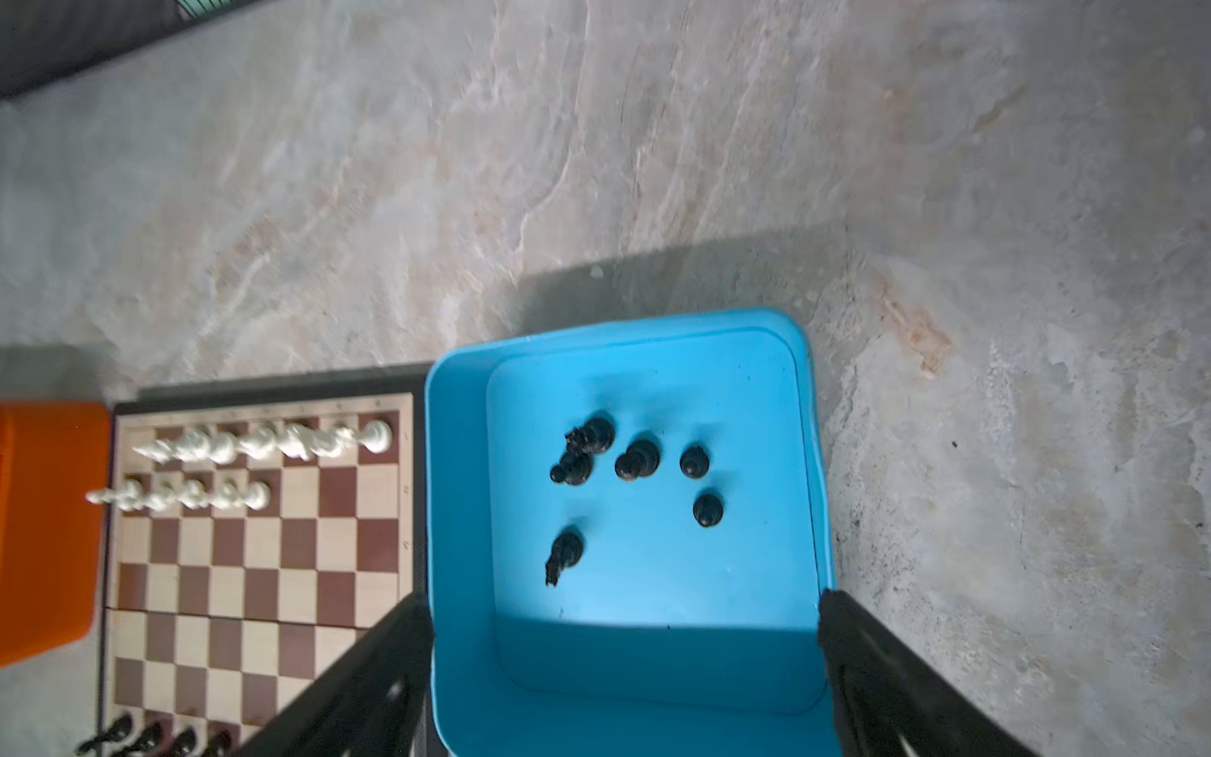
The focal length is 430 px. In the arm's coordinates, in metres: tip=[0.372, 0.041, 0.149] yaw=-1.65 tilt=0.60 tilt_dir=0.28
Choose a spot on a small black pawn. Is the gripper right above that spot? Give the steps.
Small black pawn: at (636, 463)
Going straight down, the gripper lands at: (679, 494)
Offset right in the picture ≈ -0.019 m
Offset up in the picture ≈ 0.018 m
Picture right, in the arm's axes = (cos(yaw), sin(yaw)) = (cos(-1.65), sin(-1.65)) = (-0.079, -0.997)
Picture up, in the arm's axes = (-sin(yaw), cos(yaw)) = (0.997, -0.079)
Move = offset right · picture right + offset up · picture up = -0.019 · (-0.079, -0.997) + 0.018 · (0.997, -0.079) = (0.019, 0.018) m
Target = tip + move = (0.372, 0.041) + (0.019, 0.018) = (0.391, 0.059) m
Length of the move = √(0.019² + 0.018²) = 0.026 m
Lined up (within 0.02 m)? 0.026 ≥ 0.02, so no
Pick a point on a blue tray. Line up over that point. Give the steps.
Blue tray: at (666, 642)
Going straight down, the gripper lands at: (679, 494)
Offset right in the picture ≈ -0.009 m
Offset up in the picture ≈ -0.074 m
Picture right, in the arm's axes = (cos(yaw), sin(yaw)) = (cos(-1.65), sin(-1.65)) = (-0.079, -0.997)
Picture up, in the arm's axes = (-sin(yaw), cos(yaw)) = (0.997, -0.079)
Move = offset right · picture right + offset up · picture up = -0.009 · (-0.079, -0.997) + (-0.074) · (0.997, -0.079) = (-0.073, 0.015) m
Target = tip + move = (0.372, 0.041) + (-0.073, 0.015) = (0.299, 0.056) m
Length of the move = √((-0.073)² + 0.015²) = 0.075 m
Lined up to begin with (within 0.02 m)? 0.075 ≥ 0.02, so no
